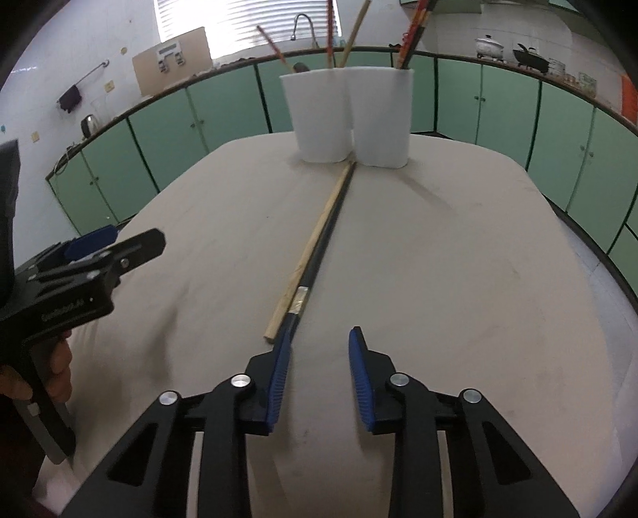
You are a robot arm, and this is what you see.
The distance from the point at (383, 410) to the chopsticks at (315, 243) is 13 centimetres.
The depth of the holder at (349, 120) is 24 centimetres.
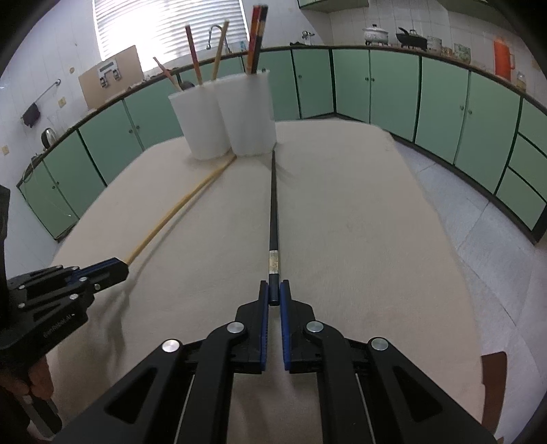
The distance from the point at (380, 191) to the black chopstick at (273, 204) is 11 centimetres.
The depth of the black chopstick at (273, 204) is 20 centimetres.
